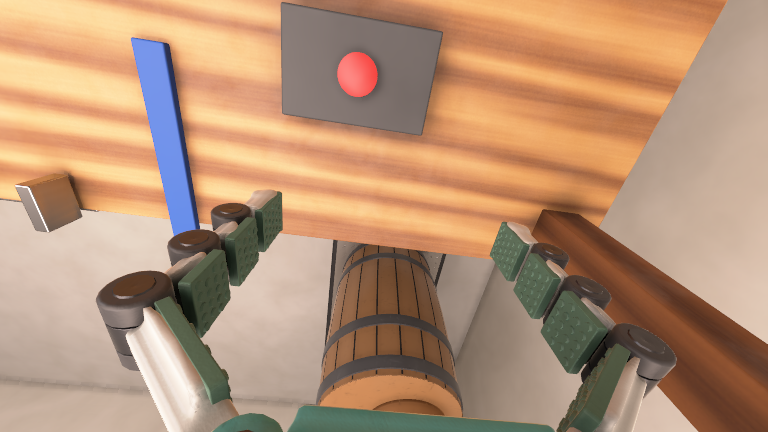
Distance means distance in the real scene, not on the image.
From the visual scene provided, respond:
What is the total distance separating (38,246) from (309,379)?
1.55 meters

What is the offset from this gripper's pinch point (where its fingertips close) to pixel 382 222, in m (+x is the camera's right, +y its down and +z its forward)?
(-0.006, 0.004, 0.206)

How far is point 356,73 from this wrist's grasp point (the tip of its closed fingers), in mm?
165

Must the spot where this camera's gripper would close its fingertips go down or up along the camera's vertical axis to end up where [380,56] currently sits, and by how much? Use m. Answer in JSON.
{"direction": "up", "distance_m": 0.148}

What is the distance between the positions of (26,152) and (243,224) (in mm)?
413

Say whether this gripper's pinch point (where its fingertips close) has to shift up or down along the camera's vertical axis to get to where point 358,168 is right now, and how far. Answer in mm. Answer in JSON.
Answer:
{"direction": "up", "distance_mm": 61}

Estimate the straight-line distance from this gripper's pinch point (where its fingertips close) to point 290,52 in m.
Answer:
0.20

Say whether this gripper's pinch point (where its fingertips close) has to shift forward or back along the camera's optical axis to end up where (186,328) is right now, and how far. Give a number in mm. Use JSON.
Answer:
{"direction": "back", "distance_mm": 85}

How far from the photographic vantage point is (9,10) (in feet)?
0.83

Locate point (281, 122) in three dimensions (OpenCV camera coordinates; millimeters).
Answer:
(-112, -102, 300)

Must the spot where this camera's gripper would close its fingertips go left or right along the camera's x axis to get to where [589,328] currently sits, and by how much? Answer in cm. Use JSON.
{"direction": "right", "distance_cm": 6.1}

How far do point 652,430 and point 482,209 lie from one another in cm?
70.1

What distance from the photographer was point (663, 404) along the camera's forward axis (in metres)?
0.58

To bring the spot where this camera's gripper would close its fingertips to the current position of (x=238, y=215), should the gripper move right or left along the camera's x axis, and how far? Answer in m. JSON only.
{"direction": "left", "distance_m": 0.063}

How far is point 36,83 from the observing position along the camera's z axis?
11.07 inches

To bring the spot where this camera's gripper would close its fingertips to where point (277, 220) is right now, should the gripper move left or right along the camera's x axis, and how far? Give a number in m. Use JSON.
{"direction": "left", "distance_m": 0.058}

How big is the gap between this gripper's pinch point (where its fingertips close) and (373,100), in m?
0.16

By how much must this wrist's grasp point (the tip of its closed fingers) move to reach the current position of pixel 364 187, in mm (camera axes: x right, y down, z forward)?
(-28, -39, 184)

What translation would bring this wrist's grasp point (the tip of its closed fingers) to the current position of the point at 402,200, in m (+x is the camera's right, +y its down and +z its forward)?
(0.019, -0.024, 0.192)

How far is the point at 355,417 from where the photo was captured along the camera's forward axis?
4.4cm
